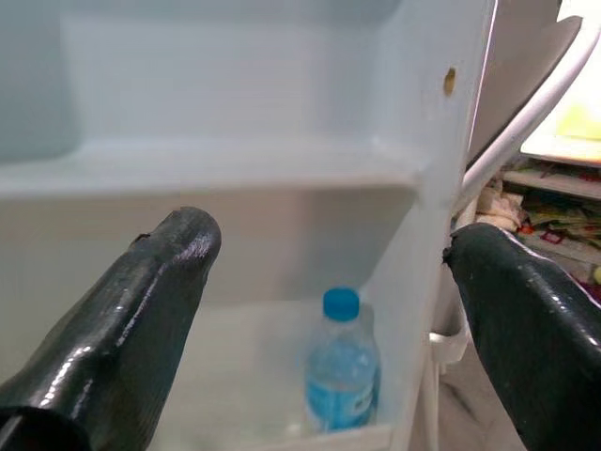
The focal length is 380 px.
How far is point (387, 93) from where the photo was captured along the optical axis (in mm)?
275

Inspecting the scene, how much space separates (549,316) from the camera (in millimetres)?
66

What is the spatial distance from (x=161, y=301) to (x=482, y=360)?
0.228 ft

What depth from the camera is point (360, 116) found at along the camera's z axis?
28.5 cm

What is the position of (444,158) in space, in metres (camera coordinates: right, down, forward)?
(0.091, -0.039, 0.236)

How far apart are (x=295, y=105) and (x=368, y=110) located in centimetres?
5.6

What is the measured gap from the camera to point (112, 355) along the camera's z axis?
5.7 centimetres

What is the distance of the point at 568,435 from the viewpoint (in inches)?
2.42

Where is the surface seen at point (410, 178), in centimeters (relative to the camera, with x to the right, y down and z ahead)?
(7.6, -2.9, 25.5)

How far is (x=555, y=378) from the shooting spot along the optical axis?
0.210 ft

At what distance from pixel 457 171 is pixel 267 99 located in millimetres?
137

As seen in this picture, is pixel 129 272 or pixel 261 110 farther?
pixel 261 110

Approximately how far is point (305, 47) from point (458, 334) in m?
0.402

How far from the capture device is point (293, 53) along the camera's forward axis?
259 mm

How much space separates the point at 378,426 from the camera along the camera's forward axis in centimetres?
32.7

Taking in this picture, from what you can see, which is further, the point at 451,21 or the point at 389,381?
the point at 389,381
